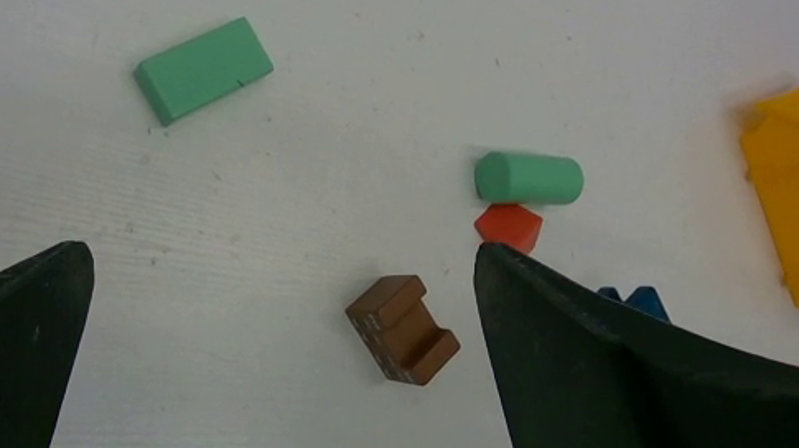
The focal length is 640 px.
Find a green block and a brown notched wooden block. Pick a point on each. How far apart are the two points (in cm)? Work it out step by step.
Green block: pixel (213, 65), depth ≈ 29.7 cm
Brown notched wooden block: pixel (411, 348), depth ≈ 31.1 cm
Difference across the image ≈ 16.4 cm
Depth difference = 31.1 − 29.7 = 1.4 cm
Straight-line distance = √(difference across the image² + depth difference²) = √(16.4² + 1.4²) = 16.5 cm
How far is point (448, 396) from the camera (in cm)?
35.1
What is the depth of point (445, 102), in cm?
37.8
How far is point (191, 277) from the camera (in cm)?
29.1
